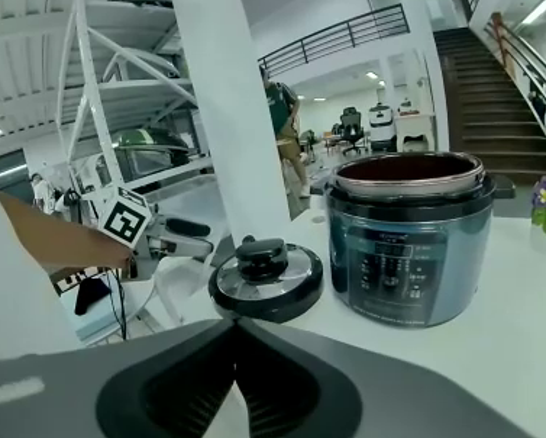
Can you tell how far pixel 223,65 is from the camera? Roughly 834 mm
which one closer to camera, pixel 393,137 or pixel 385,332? Pixel 385,332
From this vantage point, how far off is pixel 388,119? Roughly 4747 mm
